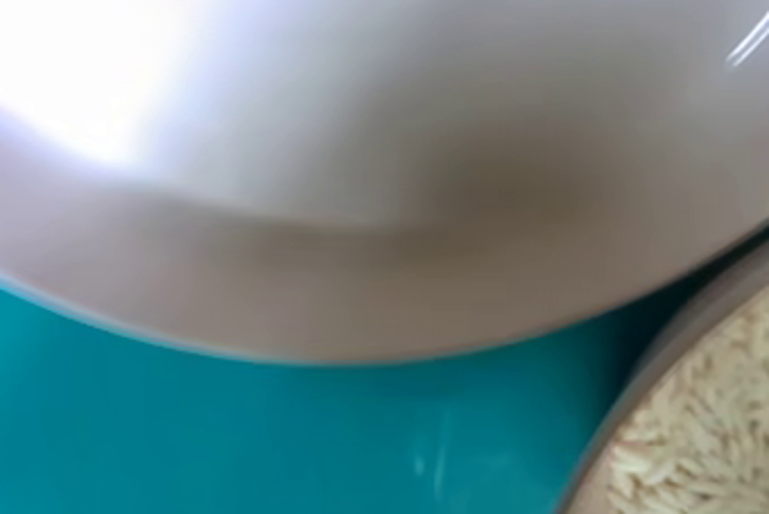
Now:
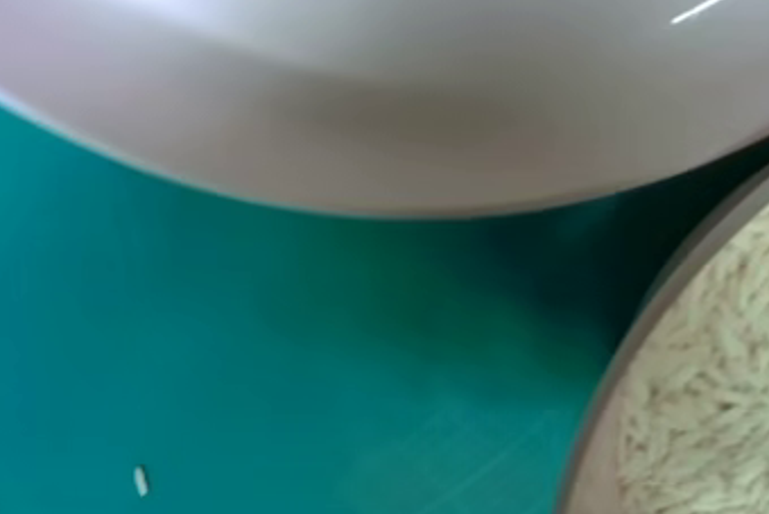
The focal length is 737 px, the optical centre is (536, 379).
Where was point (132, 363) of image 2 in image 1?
[166, 484]
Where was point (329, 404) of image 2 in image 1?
[343, 511]
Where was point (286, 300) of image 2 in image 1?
[296, 422]
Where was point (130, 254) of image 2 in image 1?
[156, 391]
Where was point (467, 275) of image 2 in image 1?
[457, 390]
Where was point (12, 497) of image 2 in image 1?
out of view
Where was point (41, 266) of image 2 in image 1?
[82, 405]
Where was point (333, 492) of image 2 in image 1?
out of view
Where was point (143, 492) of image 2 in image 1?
out of view
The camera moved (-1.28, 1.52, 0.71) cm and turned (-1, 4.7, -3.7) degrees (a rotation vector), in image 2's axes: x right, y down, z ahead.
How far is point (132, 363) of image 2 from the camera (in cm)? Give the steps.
Same point in image 1: (166, 484)
Lens distortion: small
Without the rotation = (166, 484) rotated by (1, -4.7, 3.7) degrees = (82, 448)
Parallax in y = 448 - 363 = 85 px
Pixels from centre = 448 - 379 = 69 px
Depth = (focal length · move down - pixels from centre · move ahead) / parallax = (737 · 1.52 - 69 · 0.71) / 85 = (1120.24 - 48.99) / 85 = 1071.25 / 85 = 12.6 cm
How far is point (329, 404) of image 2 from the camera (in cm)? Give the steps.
Same point in image 1: (343, 511)
Lens distortion: small
Without the rotation = (343, 511) rotated by (1, -4.7, 3.7) degrees = (270, 486)
Parallax in y = 486 - 404 = 82 px
Pixels from centre = 486 - 379 = 107 px
Depth = (focal length · move down - pixels from centre · move ahead) / parallax = (737 · 1.52 - 107 · 0.71) / 82 = (1120.24 - 75.97) / 82 = 1044.27 / 82 = 12.7 cm
